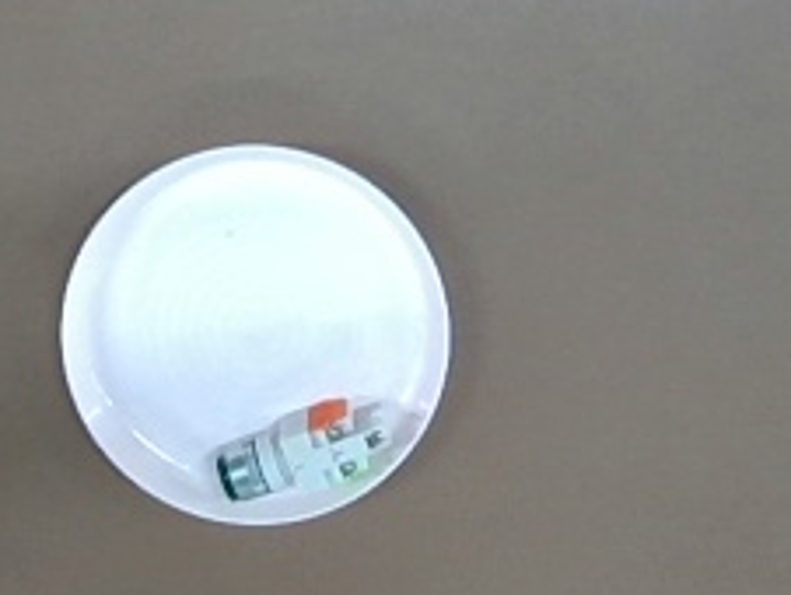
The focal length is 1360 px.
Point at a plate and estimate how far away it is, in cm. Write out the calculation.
Location: (250, 288)
Endpoints: (64, 334), (449, 334)
Apparent span = 449 - 64 = 385 px
True span ≈ 18.5 cm
Distance = focal length · true span / apparent span = 1360 · 18.5 / 385 = 65.4 cm
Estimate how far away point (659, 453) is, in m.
0.664
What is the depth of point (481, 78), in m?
0.644
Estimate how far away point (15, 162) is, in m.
0.654
